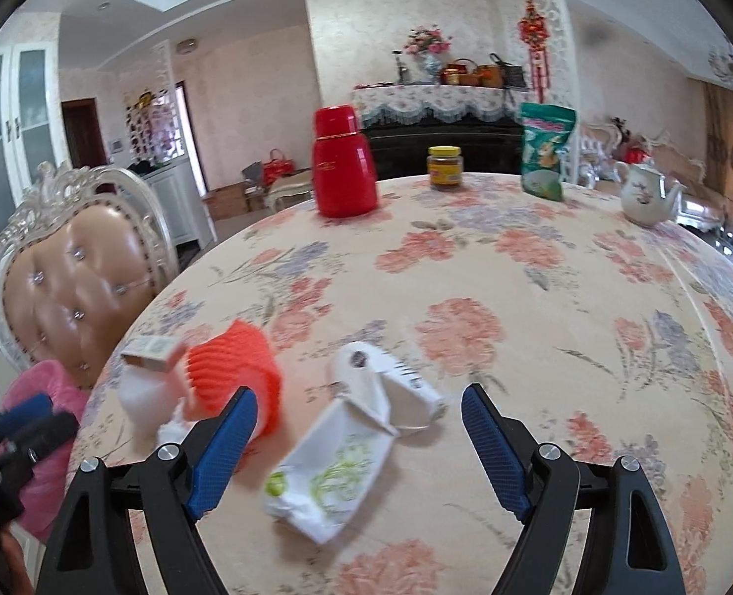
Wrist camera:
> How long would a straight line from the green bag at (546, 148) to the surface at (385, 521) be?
approx 781 mm
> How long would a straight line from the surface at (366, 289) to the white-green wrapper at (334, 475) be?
approx 256 mm
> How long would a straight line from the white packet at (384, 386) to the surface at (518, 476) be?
approx 136 mm
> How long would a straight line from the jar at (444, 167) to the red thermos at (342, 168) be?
approx 276 mm
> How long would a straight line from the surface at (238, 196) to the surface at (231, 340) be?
approx 3972 mm
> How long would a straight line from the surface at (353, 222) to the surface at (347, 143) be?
approx 165 mm
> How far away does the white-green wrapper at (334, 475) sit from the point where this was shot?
It's roughly 150 mm from the lens.
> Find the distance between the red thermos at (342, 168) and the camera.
The red thermos at (342, 168) sits about 570 mm away.
